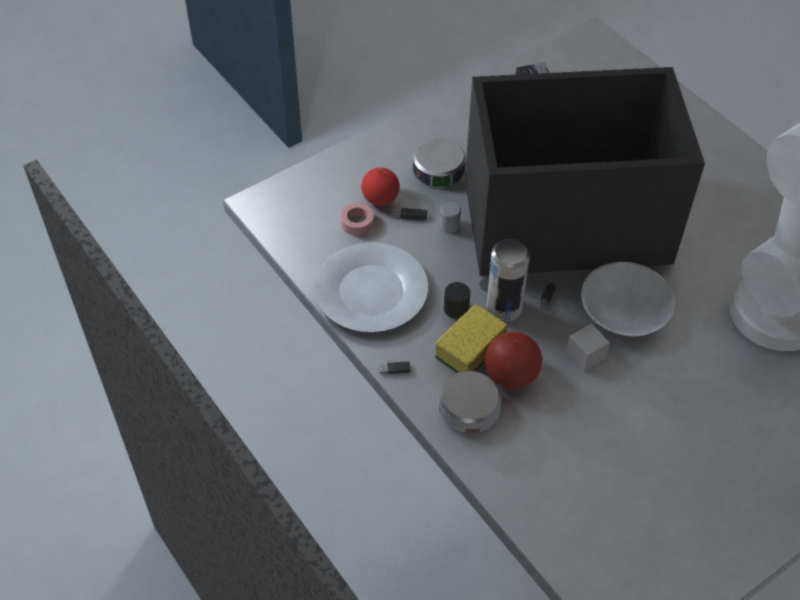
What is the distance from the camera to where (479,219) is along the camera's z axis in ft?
5.580

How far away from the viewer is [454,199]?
1835 mm

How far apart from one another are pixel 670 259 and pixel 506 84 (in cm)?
36.6

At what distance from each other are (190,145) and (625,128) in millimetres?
1619

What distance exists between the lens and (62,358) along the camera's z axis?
267.5 cm

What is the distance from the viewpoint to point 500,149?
1794 millimetres

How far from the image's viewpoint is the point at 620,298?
170.9 centimetres

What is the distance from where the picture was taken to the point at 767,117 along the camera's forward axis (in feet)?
10.445

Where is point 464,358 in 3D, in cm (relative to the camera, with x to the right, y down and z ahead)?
(9.0, 8.2, 159.9)

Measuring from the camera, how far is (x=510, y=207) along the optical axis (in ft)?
5.319

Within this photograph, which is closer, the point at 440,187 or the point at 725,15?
the point at 440,187

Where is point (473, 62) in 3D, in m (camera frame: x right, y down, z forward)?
(0.213, -0.688, 3.316)

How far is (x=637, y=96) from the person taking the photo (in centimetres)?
172.7

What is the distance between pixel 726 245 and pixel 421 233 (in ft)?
1.556

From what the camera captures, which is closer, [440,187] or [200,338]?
[440,187]

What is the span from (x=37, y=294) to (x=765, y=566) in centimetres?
192.9

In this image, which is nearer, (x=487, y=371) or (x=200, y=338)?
(x=487, y=371)
